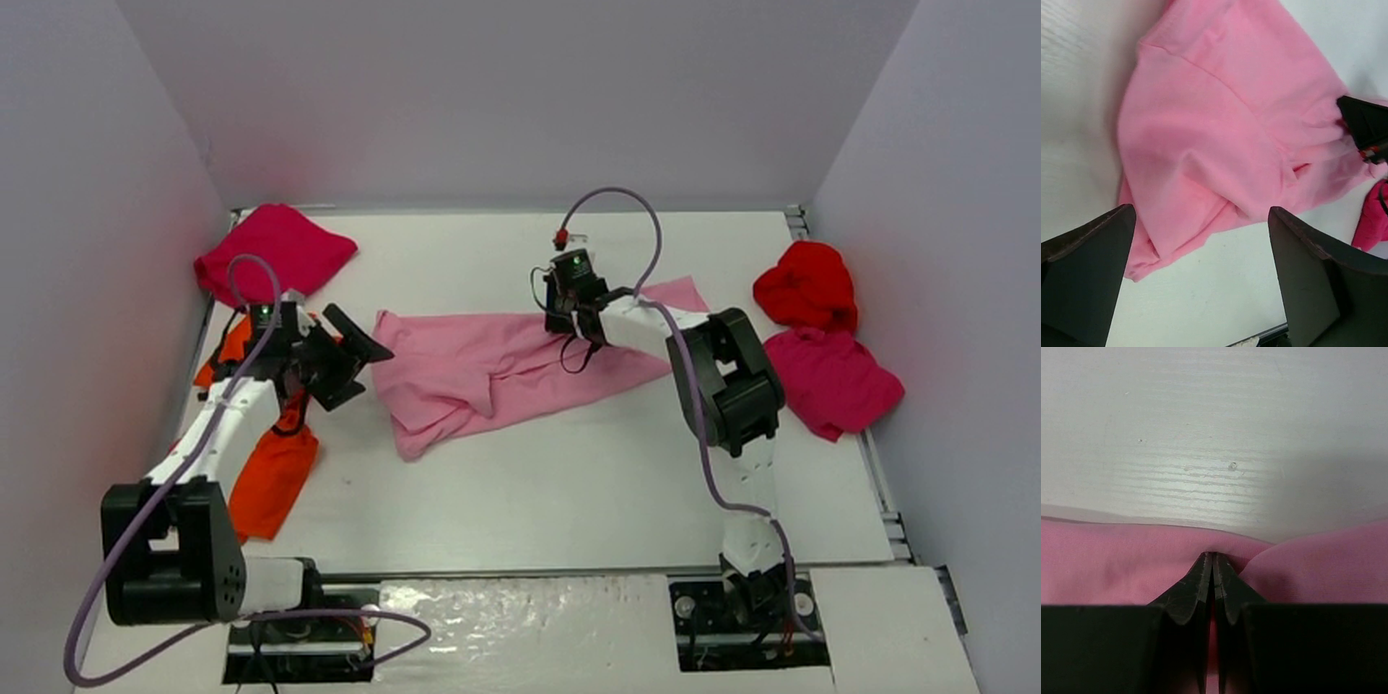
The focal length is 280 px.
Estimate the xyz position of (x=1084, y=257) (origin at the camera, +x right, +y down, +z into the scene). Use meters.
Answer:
(-0.043, 0.027, 0.091)

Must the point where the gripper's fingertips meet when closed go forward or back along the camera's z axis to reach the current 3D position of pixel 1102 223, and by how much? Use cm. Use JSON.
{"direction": "back", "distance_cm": 3.7}

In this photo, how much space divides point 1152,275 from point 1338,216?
431 millimetres

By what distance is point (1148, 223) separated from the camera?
21.1cm

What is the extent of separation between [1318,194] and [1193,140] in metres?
0.296

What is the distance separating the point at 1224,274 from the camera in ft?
1.228

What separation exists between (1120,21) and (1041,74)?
0.059 meters

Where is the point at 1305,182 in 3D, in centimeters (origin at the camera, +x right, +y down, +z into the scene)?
(12.8, 1.3, 39.8)

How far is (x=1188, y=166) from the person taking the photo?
227mm

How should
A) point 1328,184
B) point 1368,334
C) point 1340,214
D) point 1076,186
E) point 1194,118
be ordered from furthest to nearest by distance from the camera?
point 1340,214, point 1328,184, point 1194,118, point 1076,186, point 1368,334

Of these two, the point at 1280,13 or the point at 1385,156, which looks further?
the point at 1385,156

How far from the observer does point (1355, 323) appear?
65 mm

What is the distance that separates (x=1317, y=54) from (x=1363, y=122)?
122 mm

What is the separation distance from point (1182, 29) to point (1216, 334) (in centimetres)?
42.0

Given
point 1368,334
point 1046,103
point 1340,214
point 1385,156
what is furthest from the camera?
point 1340,214

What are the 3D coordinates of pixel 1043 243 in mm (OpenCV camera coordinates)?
(-56, 23, 91)

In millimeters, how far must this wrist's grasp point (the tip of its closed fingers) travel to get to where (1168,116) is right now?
89

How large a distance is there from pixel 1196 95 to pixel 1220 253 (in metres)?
0.207

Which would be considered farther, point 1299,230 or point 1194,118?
point 1194,118

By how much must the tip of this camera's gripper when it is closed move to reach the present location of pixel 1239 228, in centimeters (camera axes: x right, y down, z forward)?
(3.9, 4.9, 20.6)

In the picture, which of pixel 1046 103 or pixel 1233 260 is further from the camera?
pixel 1233 260

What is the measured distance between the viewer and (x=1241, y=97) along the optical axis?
0.247 m

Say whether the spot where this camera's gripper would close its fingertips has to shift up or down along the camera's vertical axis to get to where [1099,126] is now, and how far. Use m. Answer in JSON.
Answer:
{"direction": "up", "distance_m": 0.052}

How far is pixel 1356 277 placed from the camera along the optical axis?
0.061 meters

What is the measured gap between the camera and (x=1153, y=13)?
19.1 cm

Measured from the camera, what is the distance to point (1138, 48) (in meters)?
0.183

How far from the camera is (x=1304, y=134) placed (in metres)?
0.321
